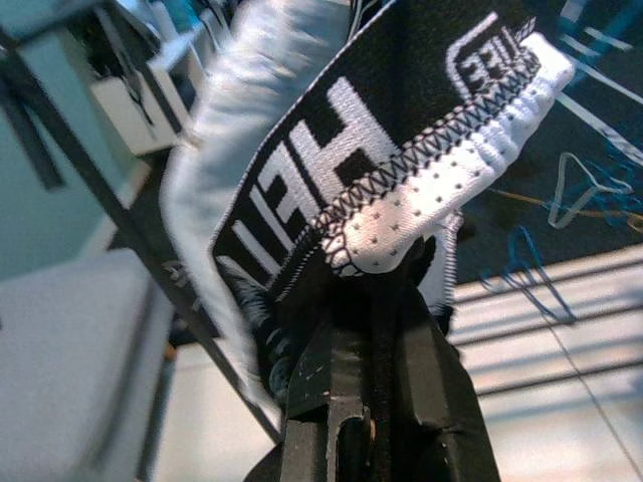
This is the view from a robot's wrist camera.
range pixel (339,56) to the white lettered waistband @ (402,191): 2.6cm
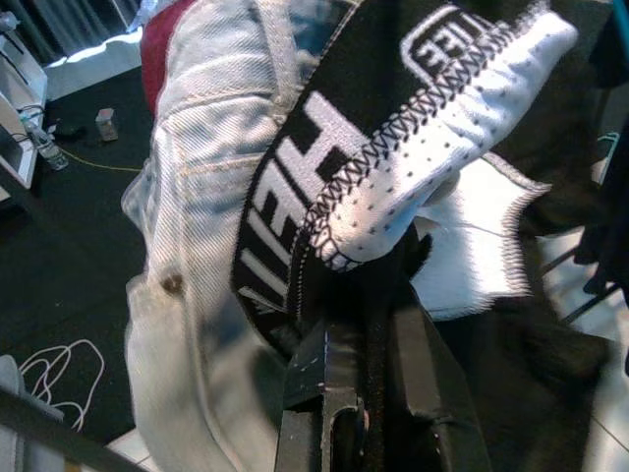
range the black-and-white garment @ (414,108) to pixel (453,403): 4.8cm
